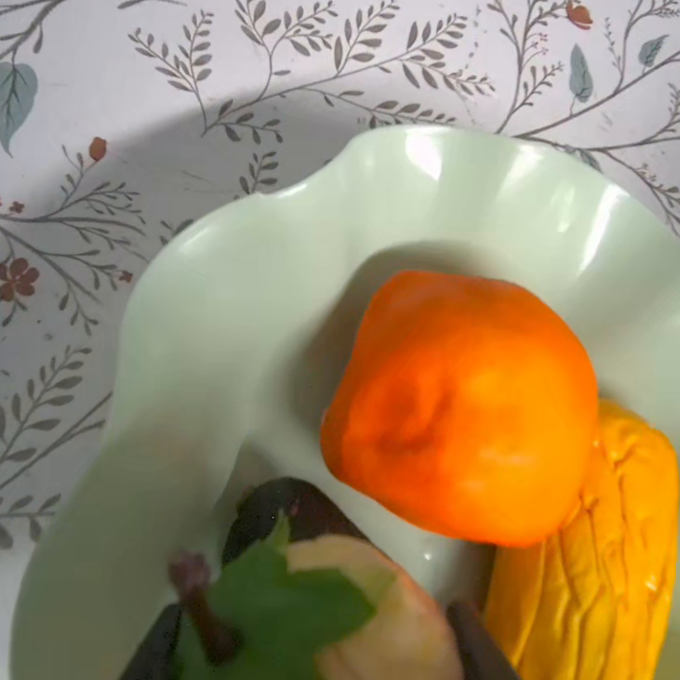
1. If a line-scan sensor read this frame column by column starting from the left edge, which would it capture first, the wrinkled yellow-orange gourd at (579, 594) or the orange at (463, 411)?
the orange
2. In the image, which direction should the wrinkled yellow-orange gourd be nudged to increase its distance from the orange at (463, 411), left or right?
right
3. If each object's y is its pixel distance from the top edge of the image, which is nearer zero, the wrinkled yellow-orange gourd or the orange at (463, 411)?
the orange
